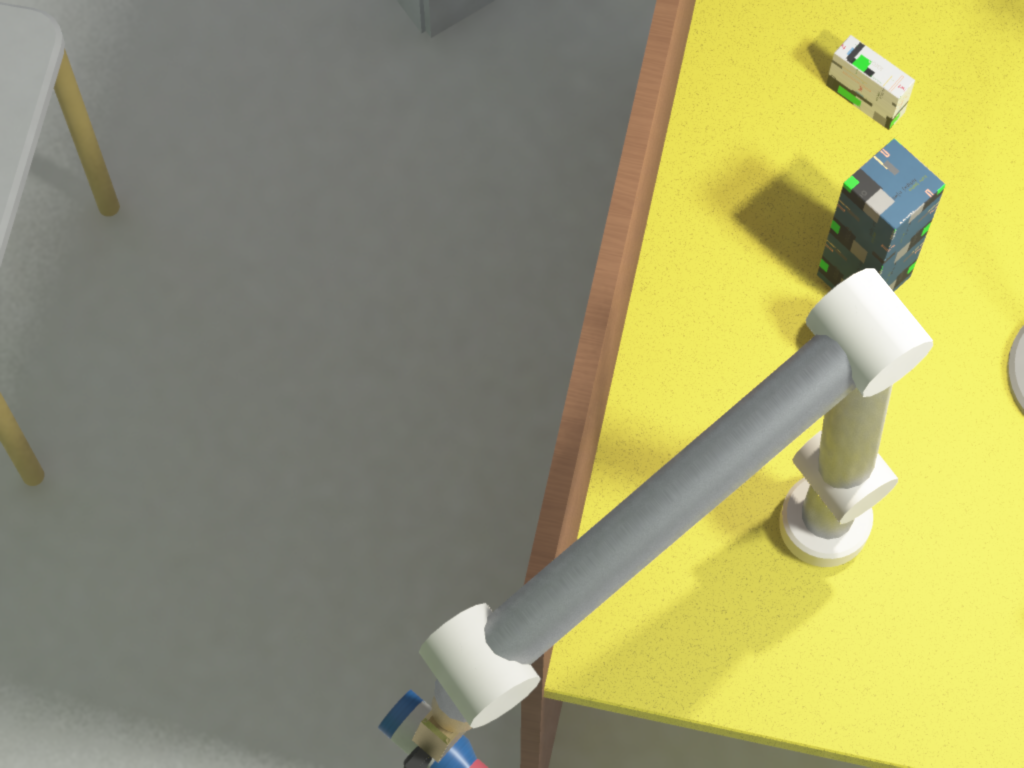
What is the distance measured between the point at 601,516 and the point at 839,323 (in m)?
0.588

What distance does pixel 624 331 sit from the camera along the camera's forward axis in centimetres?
242.1

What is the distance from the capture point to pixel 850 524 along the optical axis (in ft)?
7.496

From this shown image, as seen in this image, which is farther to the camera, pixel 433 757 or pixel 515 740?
pixel 515 740

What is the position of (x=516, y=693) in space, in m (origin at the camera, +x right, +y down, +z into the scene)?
(0.004, 0.242, 1.883)

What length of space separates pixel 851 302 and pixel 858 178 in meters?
0.461

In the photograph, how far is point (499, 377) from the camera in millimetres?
3067

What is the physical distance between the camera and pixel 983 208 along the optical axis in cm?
247.1

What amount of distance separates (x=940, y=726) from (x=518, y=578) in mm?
806

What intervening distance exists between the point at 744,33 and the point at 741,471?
2.744 ft

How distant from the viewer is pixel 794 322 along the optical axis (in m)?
2.425

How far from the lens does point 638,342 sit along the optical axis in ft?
7.930

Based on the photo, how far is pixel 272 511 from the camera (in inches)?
118.17

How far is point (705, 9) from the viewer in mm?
2557

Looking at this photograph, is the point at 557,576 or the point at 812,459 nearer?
the point at 557,576

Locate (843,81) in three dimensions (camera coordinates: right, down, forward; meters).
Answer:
(0.343, -0.313, 2.489)

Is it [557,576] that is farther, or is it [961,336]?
[961,336]

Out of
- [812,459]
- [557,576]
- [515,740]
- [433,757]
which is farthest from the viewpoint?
[515,740]

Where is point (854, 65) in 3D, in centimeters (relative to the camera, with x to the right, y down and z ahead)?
(34.9, -32.5, 245.1)

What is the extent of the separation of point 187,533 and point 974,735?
1117mm

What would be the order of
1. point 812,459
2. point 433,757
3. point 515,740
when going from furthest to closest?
point 515,740 → point 812,459 → point 433,757

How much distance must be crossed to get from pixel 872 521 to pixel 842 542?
1.50 inches

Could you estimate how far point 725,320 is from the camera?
7.958 ft
